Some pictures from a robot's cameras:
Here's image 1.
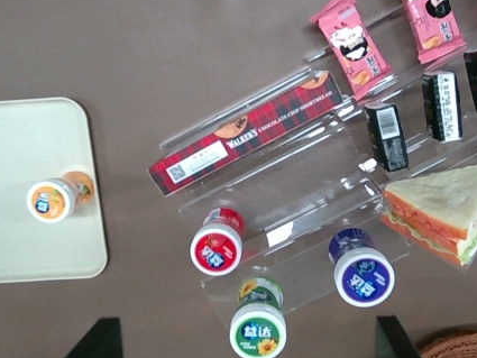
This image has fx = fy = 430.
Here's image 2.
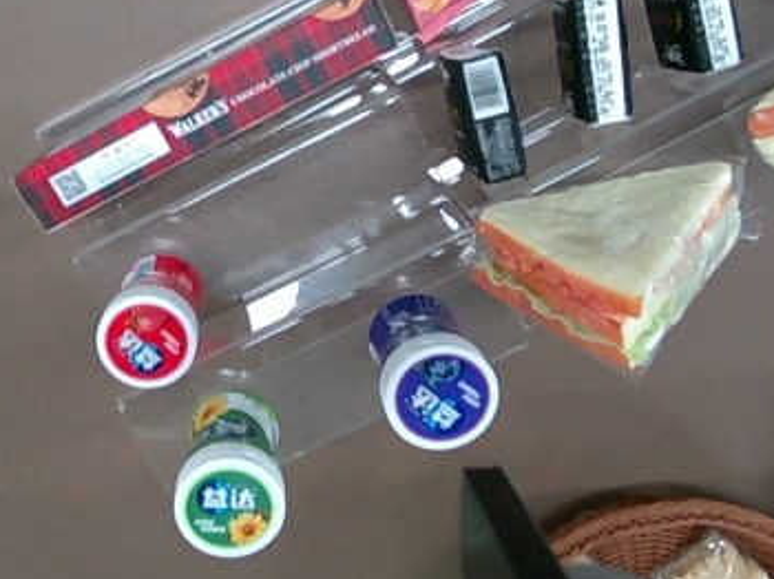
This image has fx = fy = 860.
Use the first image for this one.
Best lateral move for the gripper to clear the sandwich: left.
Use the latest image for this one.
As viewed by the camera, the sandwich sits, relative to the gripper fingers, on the right.
